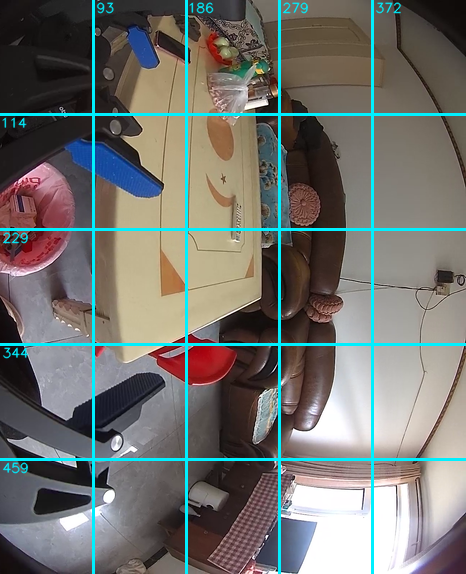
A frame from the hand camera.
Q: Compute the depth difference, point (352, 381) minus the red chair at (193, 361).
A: ~1.27 meters
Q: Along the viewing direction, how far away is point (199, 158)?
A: ~0.55 meters
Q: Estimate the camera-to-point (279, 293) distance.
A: ~1.39 meters
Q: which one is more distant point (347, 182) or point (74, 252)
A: Point (347, 182)
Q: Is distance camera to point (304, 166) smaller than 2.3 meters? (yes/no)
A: Yes
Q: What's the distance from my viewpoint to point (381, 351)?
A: ~1.82 meters
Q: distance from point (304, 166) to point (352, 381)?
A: ~2.29 meters
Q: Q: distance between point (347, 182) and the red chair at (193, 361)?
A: ~2.19 meters
